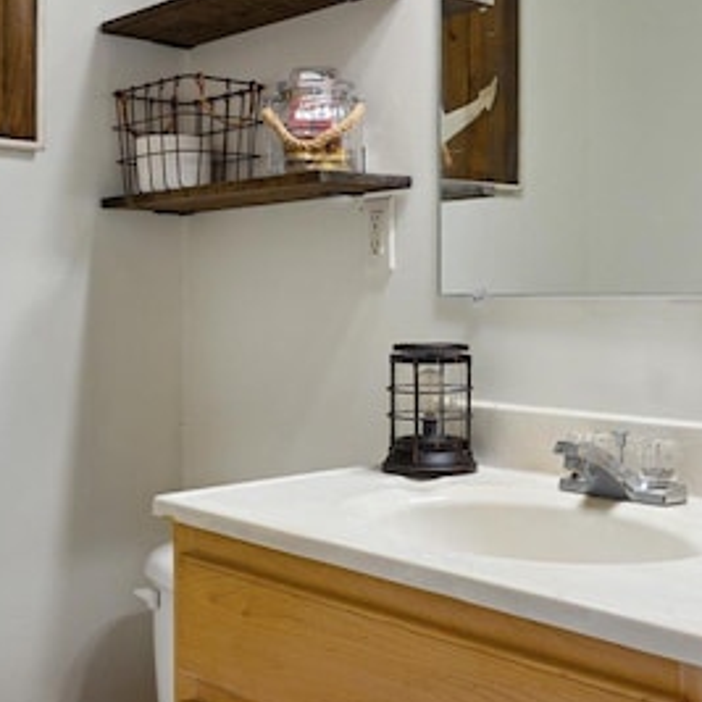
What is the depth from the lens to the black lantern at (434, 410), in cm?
168.2
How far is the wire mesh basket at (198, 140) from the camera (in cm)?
208.6
